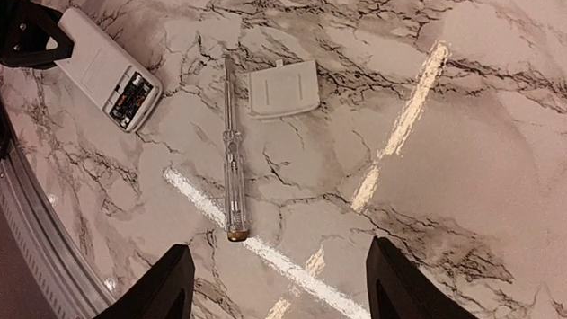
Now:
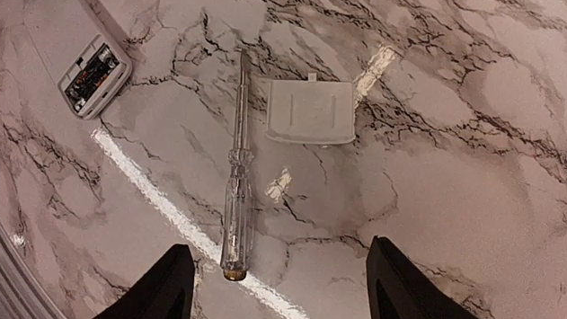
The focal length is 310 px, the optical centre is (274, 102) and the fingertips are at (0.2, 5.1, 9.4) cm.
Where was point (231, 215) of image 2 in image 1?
[228, 185]
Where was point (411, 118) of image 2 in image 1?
[371, 78]
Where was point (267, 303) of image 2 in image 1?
[269, 264]
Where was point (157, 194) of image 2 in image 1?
[178, 180]
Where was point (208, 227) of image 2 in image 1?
[216, 201]
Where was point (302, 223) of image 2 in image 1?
[288, 186]
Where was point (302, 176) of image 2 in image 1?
[283, 145]
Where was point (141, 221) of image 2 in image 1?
[169, 204]
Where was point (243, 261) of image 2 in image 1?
[242, 223]
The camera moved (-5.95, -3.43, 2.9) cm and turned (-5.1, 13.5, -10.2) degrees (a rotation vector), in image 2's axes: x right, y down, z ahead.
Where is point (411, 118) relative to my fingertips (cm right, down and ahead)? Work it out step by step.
Same point in image 1: (371, 78)
Lens distortion: small
With the camera's turn undone = (371, 78) rotated by (5.1, -13.5, 10.2) degrees = (301, 62)
Disparity in x = 301 - 411 = -110 px
Pixels from centre = 301 - 274 = 27 px
Depth = (focal length * move right - pixels from centre * move ahead) / disparity = (310 * (-5.95) - 27 * 2.9) / (-110) = (-1844.5 - 78.3) / (-110) = -1922.8 / (-110) = 17.5 cm
Right of the camera ~ 8.3 cm
Down from the camera ~ 0.9 cm
From the fingertips = (right, down, depth) - fingertips = (8.3, 0.9, 17.5) - (0.2, 5.1, 9.4) = (8.1, -4.2, 8.1) cm
Between the fingers? no
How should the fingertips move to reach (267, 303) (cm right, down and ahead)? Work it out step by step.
Same point in image 1: (269, 264)
Lens distortion: large, but it has little effect on this depth
With the camera's turn undone = (269, 264) rotated by (5.1, -13.5, 10.2) degrees = (170, 226)
Disparity in x = 170 - 267 = -97 px
Pixels from centre = 170 - 274 = -104 px
Depth = (focal length * move right - pixels from centre * move ahead) / disparity = (310 * (-5.95) - (-104) * 2.9) / (-97) = (-1844.5 - (-301.6)) / (-97) = -1542.9 / (-97) = 15.9 cm
Right of the camera ~ -0.4 cm
Down from the camera ~ 12.0 cm
From the fingertips = (right, down, depth) - fingertips = (-0.4, 12.0, 15.9) - (0.2, 5.1, 9.4) = (-0.6, 6.9, 6.5) cm
Between the fingers? no
